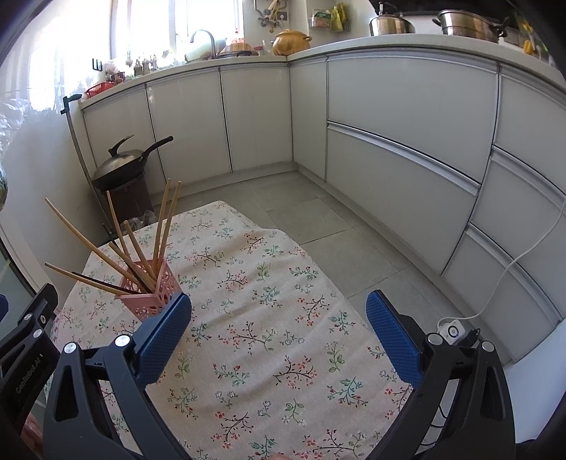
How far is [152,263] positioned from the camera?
0.942 ft

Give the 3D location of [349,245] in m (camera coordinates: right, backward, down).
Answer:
(0.274, -0.828, 0.046)

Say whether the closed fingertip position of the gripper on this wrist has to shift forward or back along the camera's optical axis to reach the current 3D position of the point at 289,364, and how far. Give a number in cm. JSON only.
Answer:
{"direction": "forward", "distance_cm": 12.7}

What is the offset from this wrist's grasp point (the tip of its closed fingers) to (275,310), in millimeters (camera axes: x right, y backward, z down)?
(-8, -198, 84)

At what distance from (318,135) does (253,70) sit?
0.527 metres

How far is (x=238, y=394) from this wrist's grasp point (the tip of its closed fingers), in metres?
0.202

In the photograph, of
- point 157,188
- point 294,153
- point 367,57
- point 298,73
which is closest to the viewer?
point 367,57

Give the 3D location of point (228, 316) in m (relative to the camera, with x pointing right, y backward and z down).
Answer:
(-0.080, -0.322, 0.130)

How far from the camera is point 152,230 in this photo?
1.657 ft

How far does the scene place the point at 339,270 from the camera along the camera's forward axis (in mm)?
729

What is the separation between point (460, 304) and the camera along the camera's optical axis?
0.499 m

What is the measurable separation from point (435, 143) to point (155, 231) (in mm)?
789

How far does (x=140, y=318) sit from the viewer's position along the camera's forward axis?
0.274 meters

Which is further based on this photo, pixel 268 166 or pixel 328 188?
pixel 268 166

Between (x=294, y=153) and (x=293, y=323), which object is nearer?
(x=293, y=323)

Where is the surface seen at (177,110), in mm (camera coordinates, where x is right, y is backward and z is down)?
(-538, -921, -651)

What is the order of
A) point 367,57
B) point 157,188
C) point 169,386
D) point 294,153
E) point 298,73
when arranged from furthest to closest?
point 294,153 > point 157,188 > point 298,73 > point 367,57 > point 169,386

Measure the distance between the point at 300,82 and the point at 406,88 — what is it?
27.19 inches

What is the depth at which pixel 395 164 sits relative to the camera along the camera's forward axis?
0.622 m

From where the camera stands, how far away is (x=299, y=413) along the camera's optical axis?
0.200 metres

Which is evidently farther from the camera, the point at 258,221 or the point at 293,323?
the point at 258,221

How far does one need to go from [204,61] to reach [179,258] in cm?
104.2

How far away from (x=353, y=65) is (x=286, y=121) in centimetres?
64.9

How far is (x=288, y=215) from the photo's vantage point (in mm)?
1025

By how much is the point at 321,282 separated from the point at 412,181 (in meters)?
0.473

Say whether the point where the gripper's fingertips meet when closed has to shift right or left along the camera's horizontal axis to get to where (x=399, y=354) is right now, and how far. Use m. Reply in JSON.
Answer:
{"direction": "right", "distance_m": 0.047}

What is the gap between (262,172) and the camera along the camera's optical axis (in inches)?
53.22
